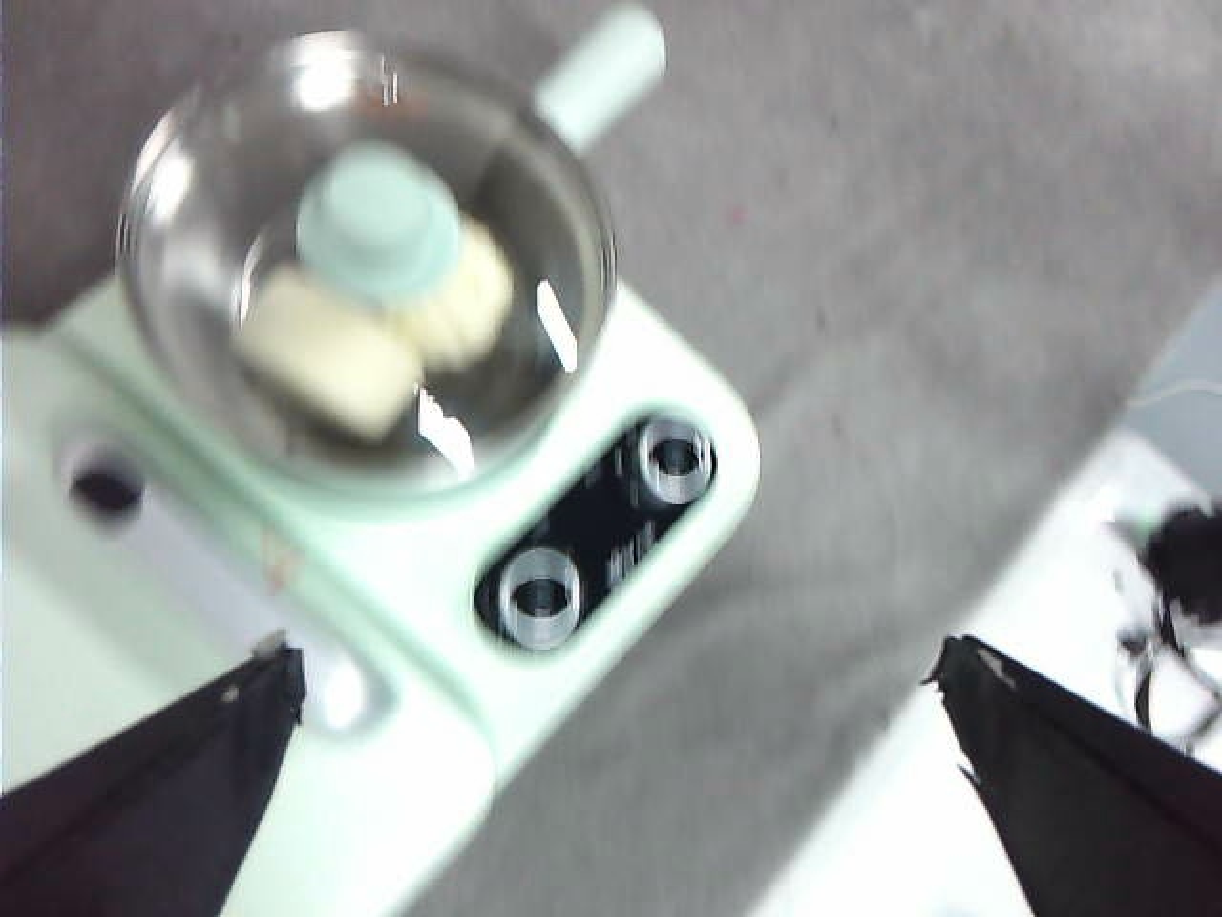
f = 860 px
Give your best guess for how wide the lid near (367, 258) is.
15.2 centimeters
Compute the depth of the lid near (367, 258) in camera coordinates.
That's 25.4 centimeters.
